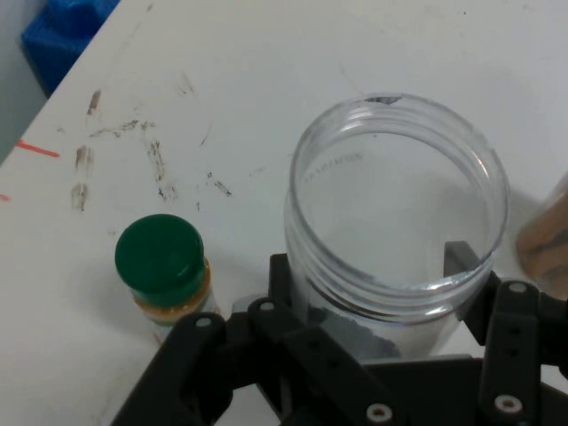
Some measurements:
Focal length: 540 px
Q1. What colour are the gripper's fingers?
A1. Black.

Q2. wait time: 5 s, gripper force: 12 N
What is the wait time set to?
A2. The wait time is set to 5 s.

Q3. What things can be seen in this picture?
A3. There is a clear open jar in a black gripper, a small bottle with a lid, a blue object in the corner, and part of a brownish object at the right edge, around a marked white surface.

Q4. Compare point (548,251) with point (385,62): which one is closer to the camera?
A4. point (548,251)

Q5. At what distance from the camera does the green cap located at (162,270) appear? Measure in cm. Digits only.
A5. 21.7

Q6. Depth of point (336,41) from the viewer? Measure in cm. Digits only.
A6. 43.3

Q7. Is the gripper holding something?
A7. Yes, it is.

